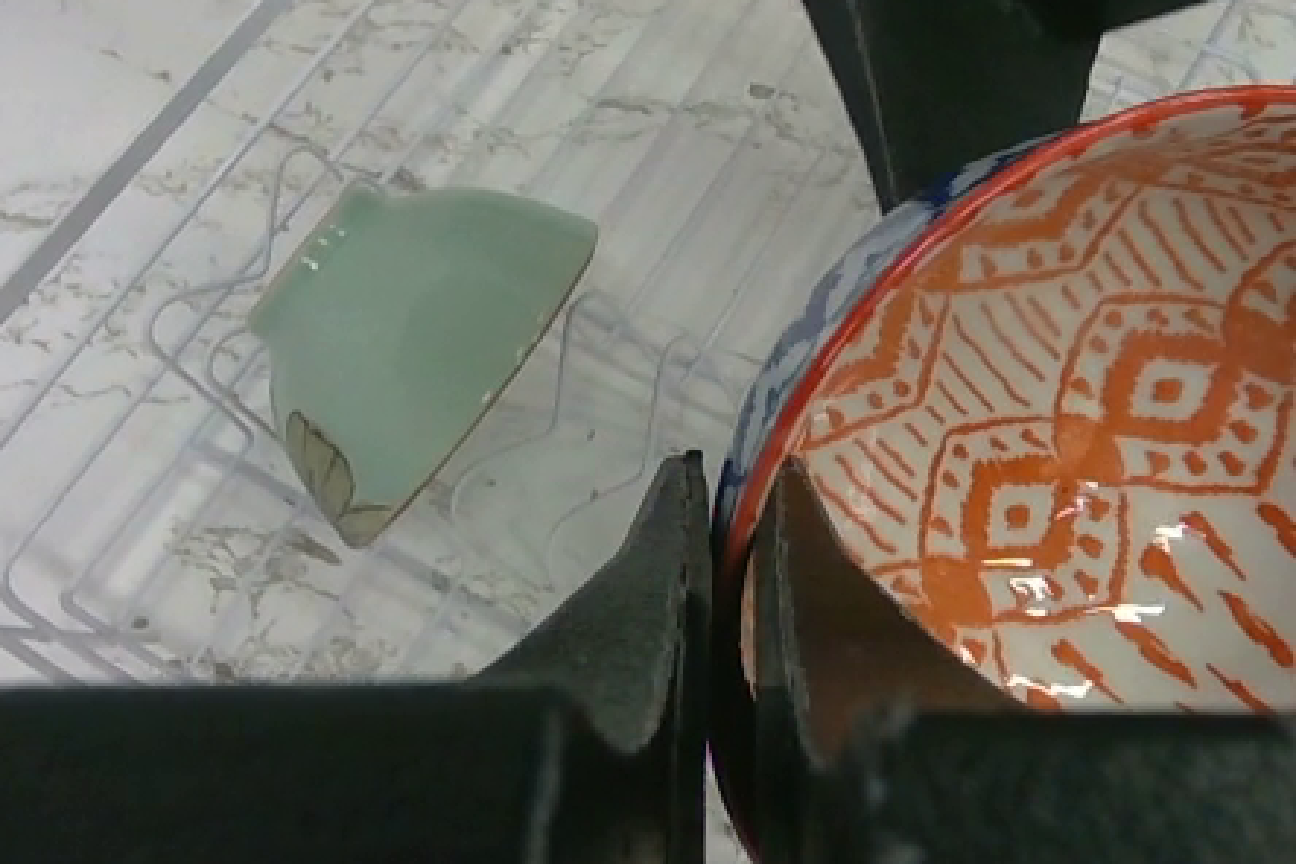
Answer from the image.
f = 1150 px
<question>What depth would a depth sensor at the camera report for the pale green bowl at column 415, row 305?</question>
<answer>30.5 centimeters.</answer>
<question>How wide is the pale green bowl at column 415, row 305 where the fingers would close on it?</question>
<answer>9.2 centimeters.</answer>
<question>From where this photo was taken, how far away is the patterned bowl at column 1148, row 407?</question>
<answer>17.0 centimeters.</answer>
